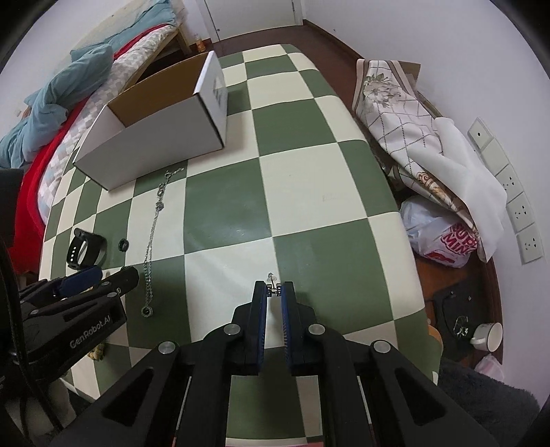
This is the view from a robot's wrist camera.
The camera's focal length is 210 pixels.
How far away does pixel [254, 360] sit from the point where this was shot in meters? I'd estimate 0.062m.
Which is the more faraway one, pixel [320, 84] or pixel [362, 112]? Pixel [362, 112] is farther.
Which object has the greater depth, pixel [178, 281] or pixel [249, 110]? Pixel [249, 110] is further away.
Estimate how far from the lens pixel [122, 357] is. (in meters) 0.140m from the camera.
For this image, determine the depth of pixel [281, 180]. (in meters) I'd say 0.176m.
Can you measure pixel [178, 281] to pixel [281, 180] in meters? I'd say 0.120m.
